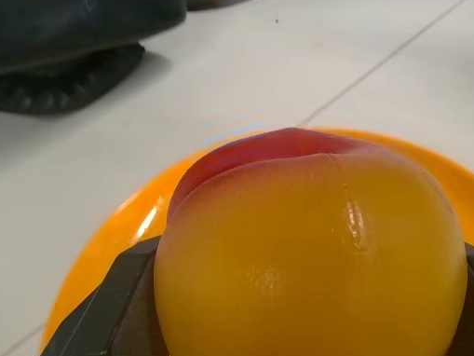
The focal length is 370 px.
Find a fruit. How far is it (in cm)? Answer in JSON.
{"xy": [310, 287], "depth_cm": 6.2}
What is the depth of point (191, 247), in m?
0.068
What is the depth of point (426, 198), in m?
0.071
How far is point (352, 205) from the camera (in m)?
0.064
